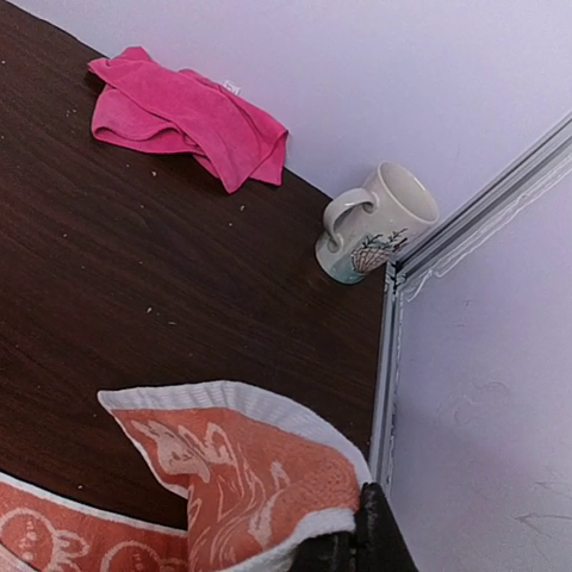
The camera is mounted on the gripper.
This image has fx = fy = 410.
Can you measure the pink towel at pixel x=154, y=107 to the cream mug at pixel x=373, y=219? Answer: Around 293 millimeters.
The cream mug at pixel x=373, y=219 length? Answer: Around 155 millimeters.
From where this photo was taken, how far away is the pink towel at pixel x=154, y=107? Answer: Around 411 millimeters.
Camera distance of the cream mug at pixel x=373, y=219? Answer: Around 424 millimeters.
